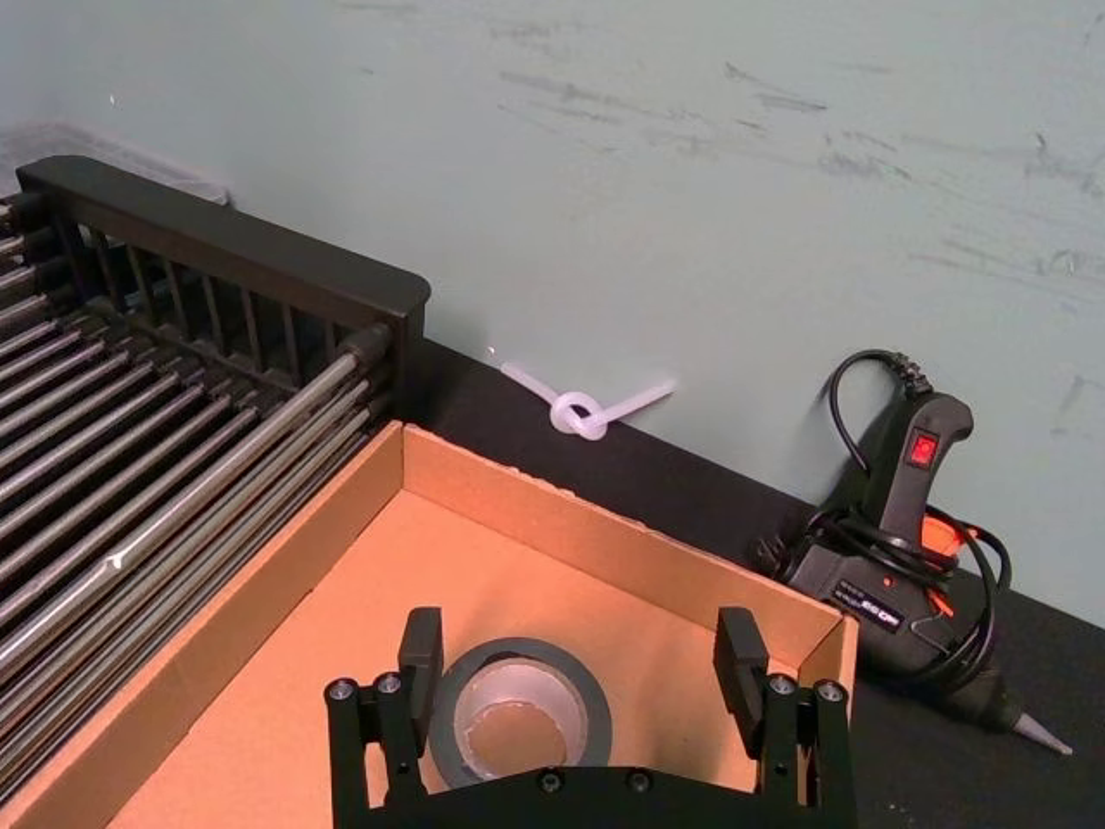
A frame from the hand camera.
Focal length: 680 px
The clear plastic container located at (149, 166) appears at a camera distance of 42.5 cm.
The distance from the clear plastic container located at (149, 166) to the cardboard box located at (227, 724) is 36.1 cm.
